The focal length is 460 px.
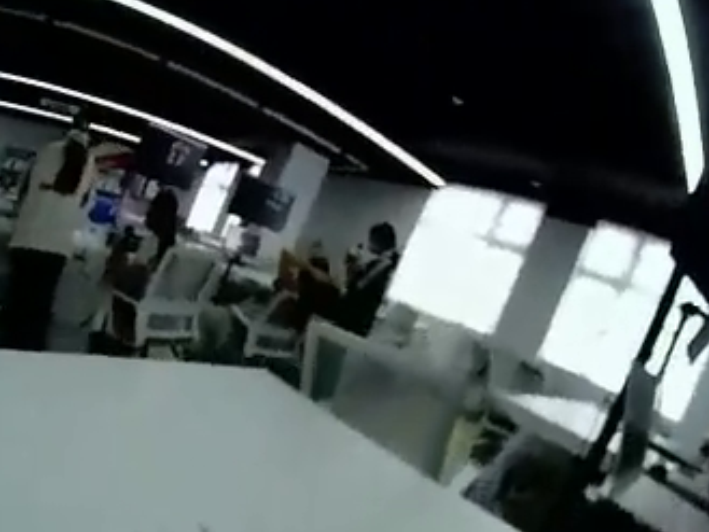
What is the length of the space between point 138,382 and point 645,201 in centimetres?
419.5

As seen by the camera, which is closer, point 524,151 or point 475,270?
point 524,151

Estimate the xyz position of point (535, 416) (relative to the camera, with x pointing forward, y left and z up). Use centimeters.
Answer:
(187.0, -81.9, -67.5)

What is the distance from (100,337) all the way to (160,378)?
2269 mm

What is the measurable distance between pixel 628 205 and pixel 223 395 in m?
4.21

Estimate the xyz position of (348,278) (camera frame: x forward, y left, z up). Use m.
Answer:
(3.156, 0.044, -0.088)

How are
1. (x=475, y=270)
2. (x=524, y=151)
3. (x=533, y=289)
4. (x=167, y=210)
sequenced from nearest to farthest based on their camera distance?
(x=167, y=210)
(x=524, y=151)
(x=533, y=289)
(x=475, y=270)

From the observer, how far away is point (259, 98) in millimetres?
5152

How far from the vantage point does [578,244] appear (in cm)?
446.0

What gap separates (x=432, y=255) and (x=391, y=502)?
16.206 feet

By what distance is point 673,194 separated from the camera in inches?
130.31

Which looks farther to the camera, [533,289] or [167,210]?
[533,289]

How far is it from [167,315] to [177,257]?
33.0 cm

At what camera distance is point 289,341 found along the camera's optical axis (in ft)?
10.01

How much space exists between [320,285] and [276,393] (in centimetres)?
201.7

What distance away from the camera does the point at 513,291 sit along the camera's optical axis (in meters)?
4.71

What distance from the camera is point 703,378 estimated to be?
124.47 inches

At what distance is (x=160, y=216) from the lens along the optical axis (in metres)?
2.68

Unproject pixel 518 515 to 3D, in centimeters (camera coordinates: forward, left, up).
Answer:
(200.0, -82.9, -129.2)

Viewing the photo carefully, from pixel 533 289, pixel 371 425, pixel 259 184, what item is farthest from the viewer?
pixel 533 289

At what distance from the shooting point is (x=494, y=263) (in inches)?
195.17

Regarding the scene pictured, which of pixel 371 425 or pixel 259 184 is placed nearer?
pixel 371 425

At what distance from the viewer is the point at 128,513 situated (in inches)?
16.11
